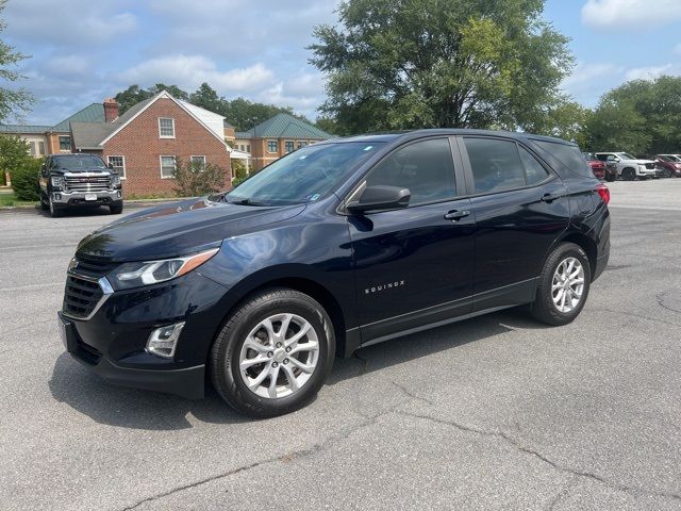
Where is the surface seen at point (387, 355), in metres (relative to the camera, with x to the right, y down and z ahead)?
(0.38, 0.79, 4.50)

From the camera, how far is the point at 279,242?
3.41m

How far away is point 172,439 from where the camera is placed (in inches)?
126

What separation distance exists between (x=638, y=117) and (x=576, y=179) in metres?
61.6

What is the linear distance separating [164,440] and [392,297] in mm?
1694

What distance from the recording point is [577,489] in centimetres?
269

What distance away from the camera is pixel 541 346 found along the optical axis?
4.67 metres

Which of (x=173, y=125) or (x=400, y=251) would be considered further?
(x=173, y=125)

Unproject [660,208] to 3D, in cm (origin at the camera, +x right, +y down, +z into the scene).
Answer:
(1004, -149, 1772)

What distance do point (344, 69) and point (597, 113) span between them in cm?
3390

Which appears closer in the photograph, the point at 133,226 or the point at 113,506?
the point at 113,506

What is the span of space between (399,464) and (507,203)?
2.48m

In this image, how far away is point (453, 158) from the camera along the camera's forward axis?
448cm

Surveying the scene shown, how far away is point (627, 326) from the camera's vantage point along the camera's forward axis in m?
5.21

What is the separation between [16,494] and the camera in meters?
2.68

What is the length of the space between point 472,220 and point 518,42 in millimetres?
36218

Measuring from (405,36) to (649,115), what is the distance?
4066 centimetres

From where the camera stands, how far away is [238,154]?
68062mm

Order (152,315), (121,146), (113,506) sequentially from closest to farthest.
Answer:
1. (113,506)
2. (152,315)
3. (121,146)

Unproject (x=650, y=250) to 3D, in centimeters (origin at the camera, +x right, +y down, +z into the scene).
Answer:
(514, -8, 935)

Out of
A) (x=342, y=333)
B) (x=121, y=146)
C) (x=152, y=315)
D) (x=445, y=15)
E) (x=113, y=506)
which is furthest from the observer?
(x=121, y=146)

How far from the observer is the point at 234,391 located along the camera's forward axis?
3281 millimetres

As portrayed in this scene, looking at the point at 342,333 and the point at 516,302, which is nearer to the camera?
the point at 342,333
